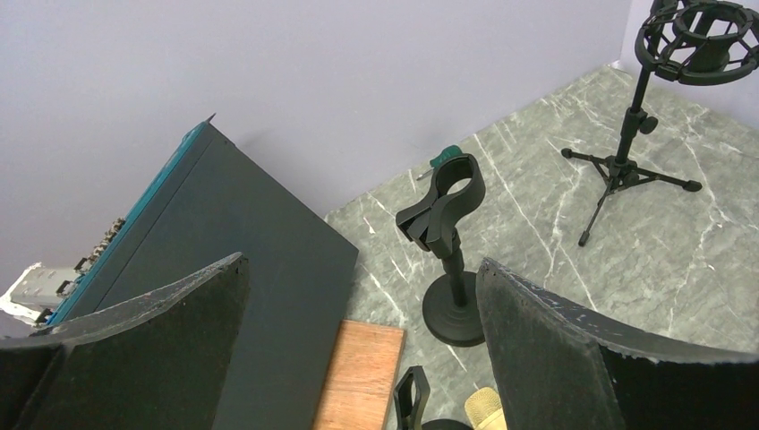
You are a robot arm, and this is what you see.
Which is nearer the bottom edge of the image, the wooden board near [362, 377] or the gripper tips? The wooden board near [362, 377]
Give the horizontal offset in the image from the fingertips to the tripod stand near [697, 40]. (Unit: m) Right 0.265 metres
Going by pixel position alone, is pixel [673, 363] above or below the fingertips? Below
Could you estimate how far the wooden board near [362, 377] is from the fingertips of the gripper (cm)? 39.9 centimetres
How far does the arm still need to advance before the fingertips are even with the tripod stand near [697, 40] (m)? 0.231 metres
